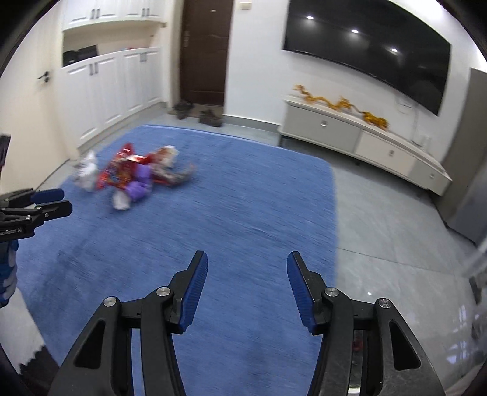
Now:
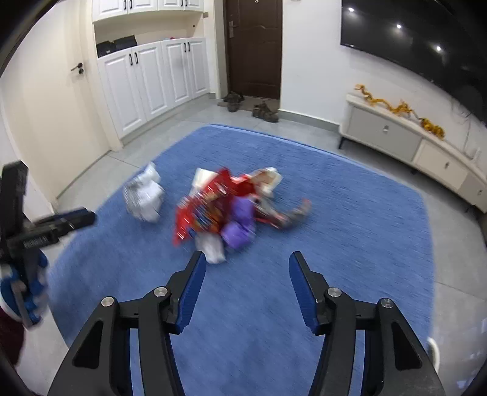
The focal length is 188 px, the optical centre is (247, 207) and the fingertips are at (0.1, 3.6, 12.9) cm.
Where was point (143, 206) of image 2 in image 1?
[82, 178]
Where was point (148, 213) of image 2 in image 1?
[86, 183]
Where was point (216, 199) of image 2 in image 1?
[122, 163]
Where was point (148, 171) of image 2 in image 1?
[89, 156]
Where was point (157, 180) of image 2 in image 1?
[95, 162]
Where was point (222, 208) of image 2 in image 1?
[129, 172]
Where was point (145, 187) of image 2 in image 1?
[86, 166]
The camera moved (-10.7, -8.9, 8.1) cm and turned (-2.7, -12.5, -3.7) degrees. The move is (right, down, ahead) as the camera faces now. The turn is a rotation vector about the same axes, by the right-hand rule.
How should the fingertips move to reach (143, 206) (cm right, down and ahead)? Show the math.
Match in image 1: (82, 178)
Lens distortion: too large to triangulate
Depth by eye ≈ 23.1 cm
Right of the camera ≈ -14.3 cm
Down from the camera ≈ -0.1 cm
Offset = (right, down, depth) - fingertips = (-14.3, -0.1, 23.1) - (0.1, 3.6, 12.9) = (-14.4, -3.7, 10.2) cm
Would the fingertips close on that exact spot? no
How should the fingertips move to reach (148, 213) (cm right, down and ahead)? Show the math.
Match in image 1: (86, 183)
Lens distortion: too large to triangulate
Depth by eye ≈ 24.1 cm
Right of the camera ≈ -13.9 cm
Down from the camera ≈ 0.8 cm
Offset = (right, down, depth) - fingertips = (-13.9, 0.8, 24.1) - (0.1, 3.6, 12.9) = (-14.0, -2.8, 11.2) cm
Would the fingertips close on that exact spot? no
